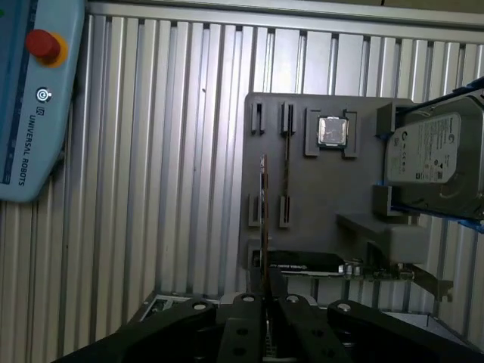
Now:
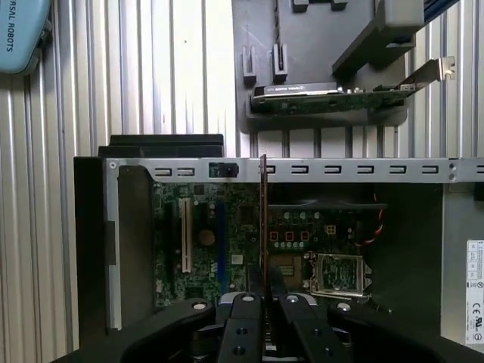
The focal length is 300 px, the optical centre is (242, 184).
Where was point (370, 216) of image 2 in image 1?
out of view
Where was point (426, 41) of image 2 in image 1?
hidden
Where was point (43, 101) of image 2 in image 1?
[50, 219]
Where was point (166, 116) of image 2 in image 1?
[169, 246]
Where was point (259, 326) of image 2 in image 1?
on the gripper
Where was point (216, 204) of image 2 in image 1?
hidden
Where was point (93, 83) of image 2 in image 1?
[100, 208]
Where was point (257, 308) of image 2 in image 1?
on the gripper
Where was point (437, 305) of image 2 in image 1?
out of view
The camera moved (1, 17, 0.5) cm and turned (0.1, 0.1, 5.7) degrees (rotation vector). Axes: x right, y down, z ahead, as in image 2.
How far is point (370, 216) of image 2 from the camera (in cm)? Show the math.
In image 1: out of view, so can't triangulate
Depth ~ 34.4 cm
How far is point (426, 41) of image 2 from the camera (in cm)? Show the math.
In image 1: hidden, so can't triangulate
Depth ~ 36.4 cm
